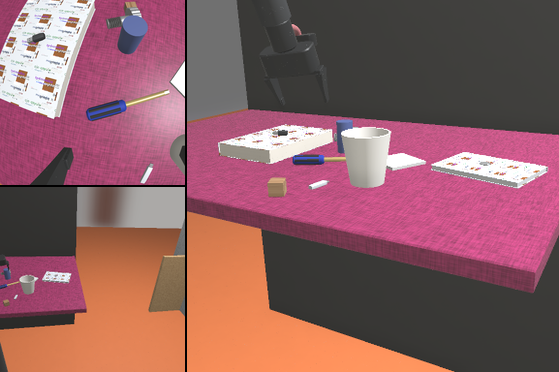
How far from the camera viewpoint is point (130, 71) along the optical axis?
22.8 cm

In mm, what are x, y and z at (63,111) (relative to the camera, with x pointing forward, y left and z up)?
(231, 51, -33)

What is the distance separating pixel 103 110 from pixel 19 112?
164 mm

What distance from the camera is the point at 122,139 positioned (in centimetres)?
21.9

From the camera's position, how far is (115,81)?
22.8 cm

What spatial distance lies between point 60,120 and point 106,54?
0.141 metres

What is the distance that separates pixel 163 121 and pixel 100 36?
0.642 feet

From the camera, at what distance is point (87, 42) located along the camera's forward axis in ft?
0.782

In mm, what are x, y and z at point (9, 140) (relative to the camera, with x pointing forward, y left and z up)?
(235, 177, -97)

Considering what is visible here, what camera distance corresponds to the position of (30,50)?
8.44 inches

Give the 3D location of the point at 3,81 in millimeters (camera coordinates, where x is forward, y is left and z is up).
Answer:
(214, 165, 20)

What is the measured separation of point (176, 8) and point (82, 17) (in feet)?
0.736

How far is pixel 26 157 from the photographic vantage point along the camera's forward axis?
0.229m

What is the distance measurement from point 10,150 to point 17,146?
2.5cm

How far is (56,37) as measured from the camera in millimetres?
212

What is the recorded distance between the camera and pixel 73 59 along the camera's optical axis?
227 mm

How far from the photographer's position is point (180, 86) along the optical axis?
0.212 m
